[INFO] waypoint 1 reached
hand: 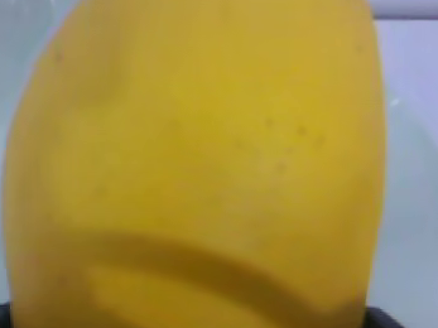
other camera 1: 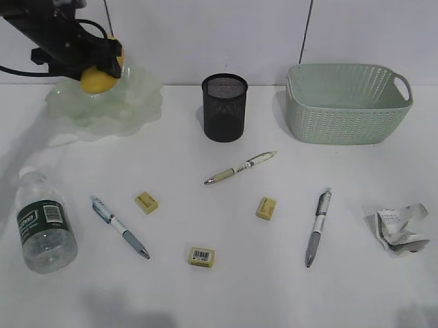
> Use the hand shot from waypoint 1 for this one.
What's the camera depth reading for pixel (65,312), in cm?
8.4 cm
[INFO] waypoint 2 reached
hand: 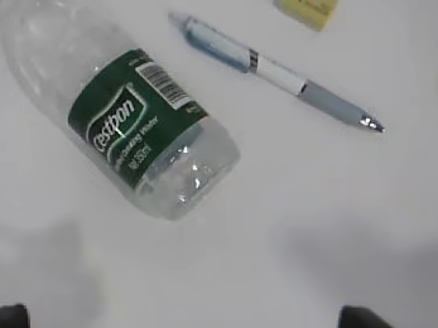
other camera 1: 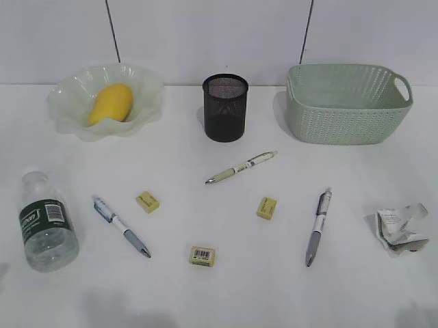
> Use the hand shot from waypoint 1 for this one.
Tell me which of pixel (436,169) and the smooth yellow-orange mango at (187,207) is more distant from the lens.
pixel (436,169)
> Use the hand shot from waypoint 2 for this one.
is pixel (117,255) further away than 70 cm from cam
no
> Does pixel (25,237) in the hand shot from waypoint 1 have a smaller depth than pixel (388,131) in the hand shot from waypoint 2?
yes
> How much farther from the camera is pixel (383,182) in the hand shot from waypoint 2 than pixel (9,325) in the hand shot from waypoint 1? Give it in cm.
27.4 cm
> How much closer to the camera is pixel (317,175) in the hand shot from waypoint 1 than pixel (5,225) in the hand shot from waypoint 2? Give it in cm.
25.4 cm
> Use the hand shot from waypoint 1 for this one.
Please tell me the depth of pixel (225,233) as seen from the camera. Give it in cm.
8.1 cm
